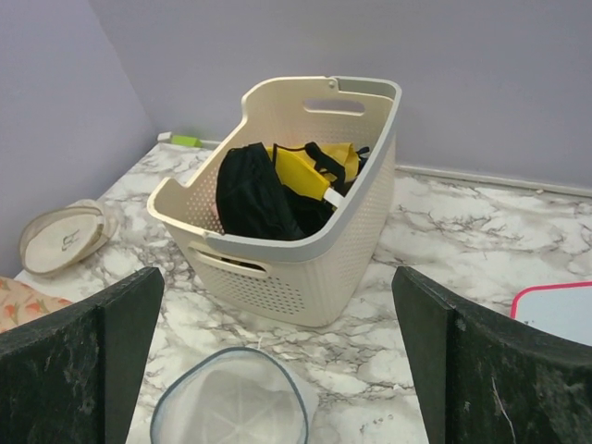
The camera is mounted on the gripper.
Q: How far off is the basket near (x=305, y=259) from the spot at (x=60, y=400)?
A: Around 352 mm
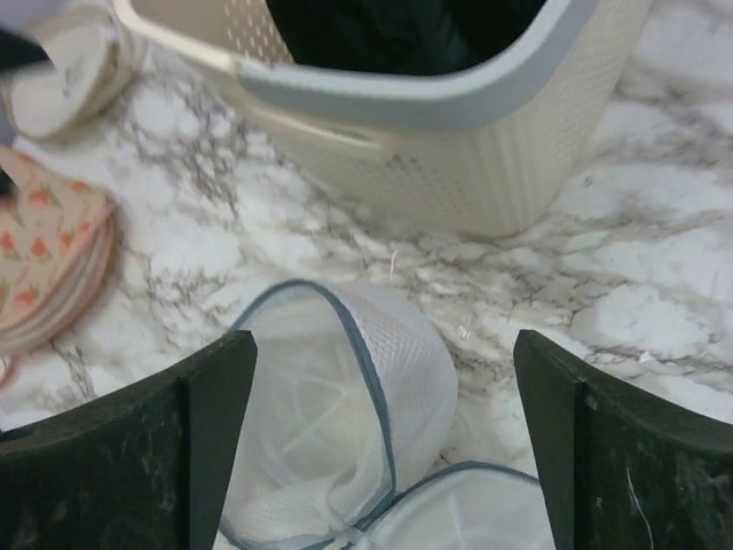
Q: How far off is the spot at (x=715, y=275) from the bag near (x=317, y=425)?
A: Around 279 mm
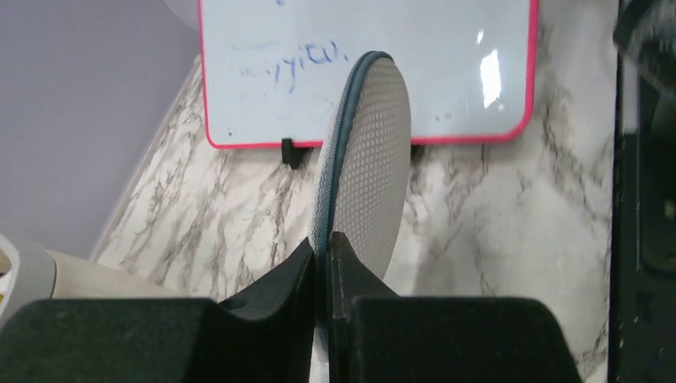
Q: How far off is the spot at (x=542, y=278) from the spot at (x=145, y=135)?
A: Around 719 mm
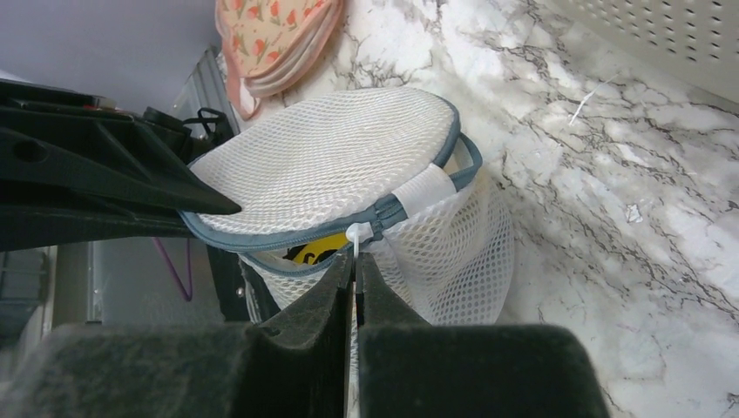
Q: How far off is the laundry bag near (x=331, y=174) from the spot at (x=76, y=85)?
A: Around 702 mm
